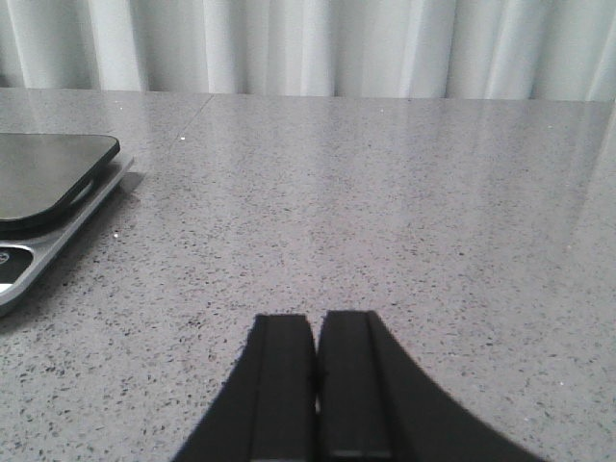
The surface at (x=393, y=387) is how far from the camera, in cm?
approximately 7.6cm
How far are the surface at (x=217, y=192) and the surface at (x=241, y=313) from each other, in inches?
approximately 6.1in
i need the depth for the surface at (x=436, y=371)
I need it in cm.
approximately 21.7cm
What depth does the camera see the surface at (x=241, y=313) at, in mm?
approximately 250mm
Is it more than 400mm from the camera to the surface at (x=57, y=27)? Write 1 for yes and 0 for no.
1
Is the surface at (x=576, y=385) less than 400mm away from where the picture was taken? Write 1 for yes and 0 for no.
1
